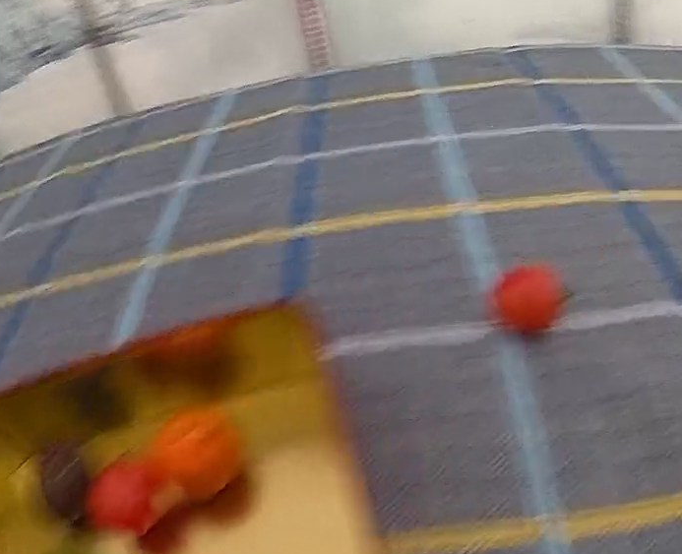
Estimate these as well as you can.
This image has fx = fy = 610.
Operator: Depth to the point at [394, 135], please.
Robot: roughly 18.9 in
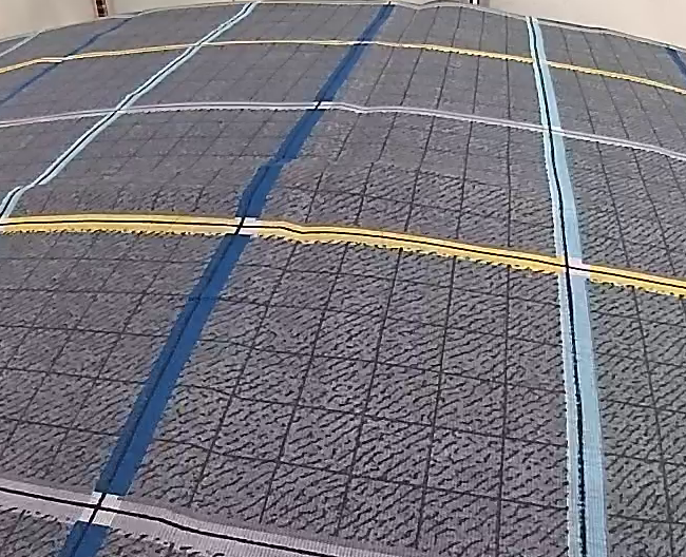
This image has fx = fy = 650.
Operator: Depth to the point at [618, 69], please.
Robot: roughly 14.5 in
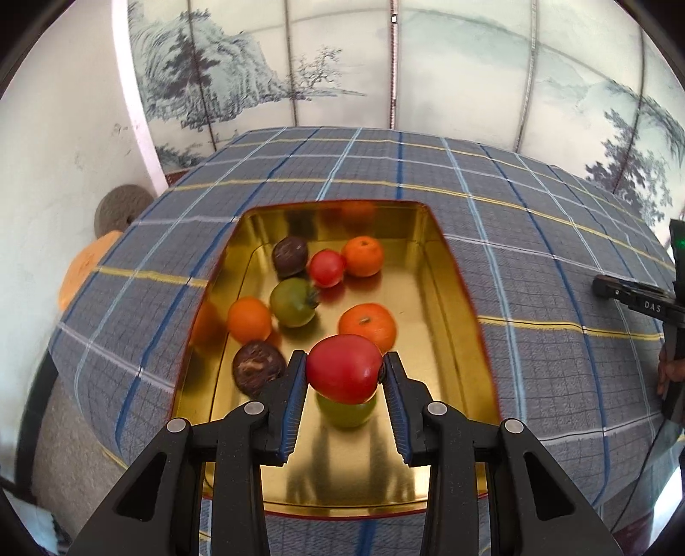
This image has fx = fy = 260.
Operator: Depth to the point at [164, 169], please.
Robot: roughly 51.6 in
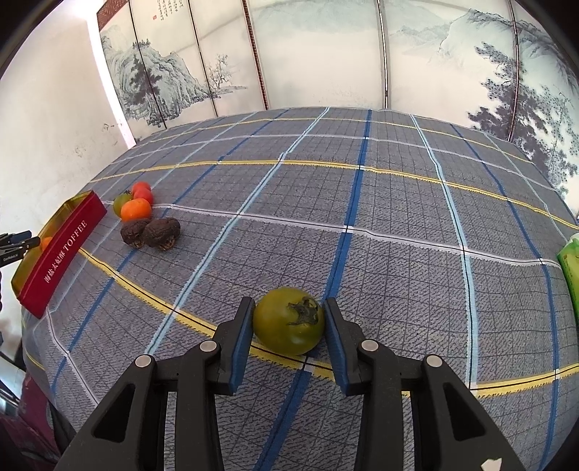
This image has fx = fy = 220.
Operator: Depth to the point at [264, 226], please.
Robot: roughly 7.7 in
